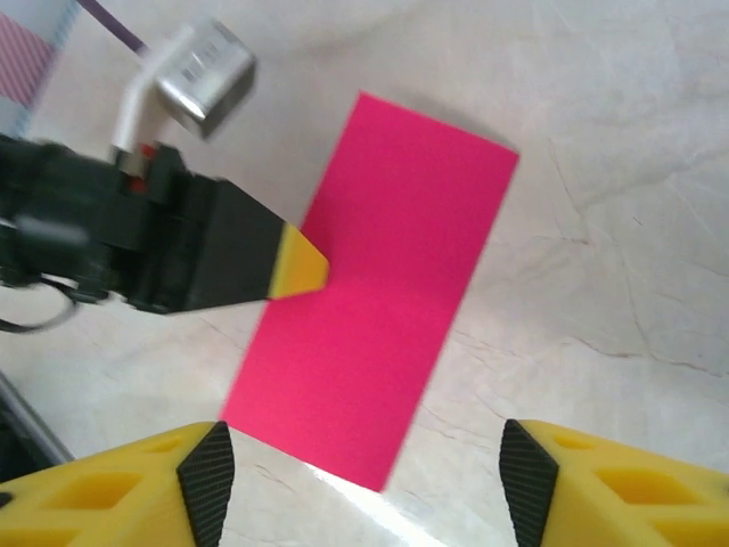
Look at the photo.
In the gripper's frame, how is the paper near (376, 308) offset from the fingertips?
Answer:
Right 0.7 cm, down 5.2 cm and forward 14.4 cm.
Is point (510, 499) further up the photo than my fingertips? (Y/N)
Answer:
N.
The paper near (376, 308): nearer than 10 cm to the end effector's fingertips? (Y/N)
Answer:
N.
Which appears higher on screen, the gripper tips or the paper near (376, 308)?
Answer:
The paper near (376, 308).
